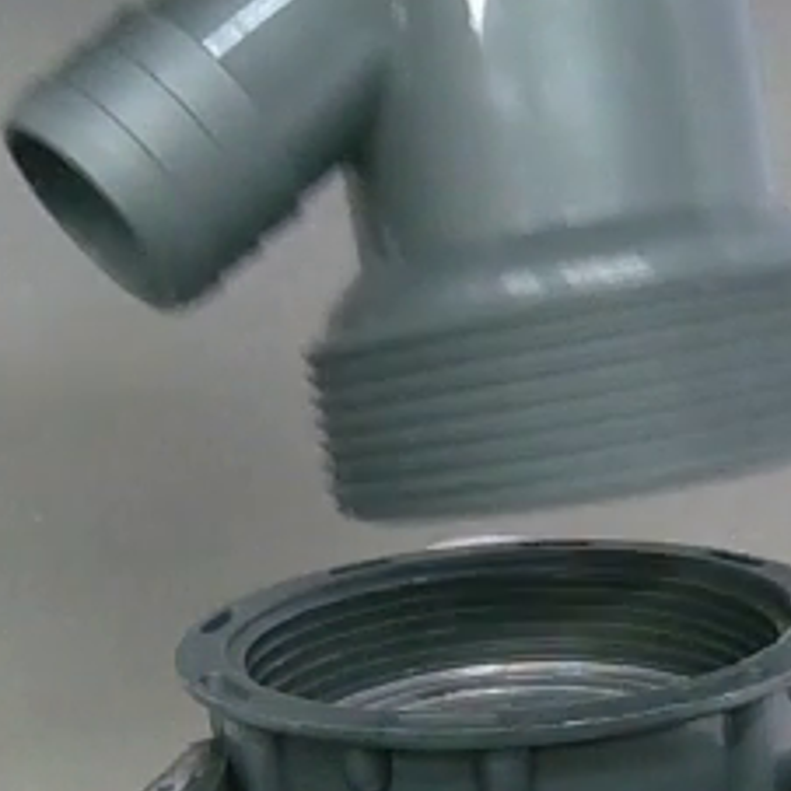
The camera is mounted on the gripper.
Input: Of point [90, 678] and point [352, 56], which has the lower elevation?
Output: Point [90, 678]
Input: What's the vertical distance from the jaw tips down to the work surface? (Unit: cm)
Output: 26.8 centimetres
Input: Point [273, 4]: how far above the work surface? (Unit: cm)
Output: 30.0 centimetres
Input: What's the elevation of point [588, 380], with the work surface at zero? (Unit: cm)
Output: 30.4 centimetres
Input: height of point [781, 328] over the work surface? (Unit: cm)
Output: 30.8 centimetres
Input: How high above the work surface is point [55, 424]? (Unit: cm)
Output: 0.0 centimetres
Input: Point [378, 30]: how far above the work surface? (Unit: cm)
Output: 30.0 centimetres
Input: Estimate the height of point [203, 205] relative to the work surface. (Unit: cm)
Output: 29.5 centimetres
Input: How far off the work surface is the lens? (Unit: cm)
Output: 40.3 centimetres
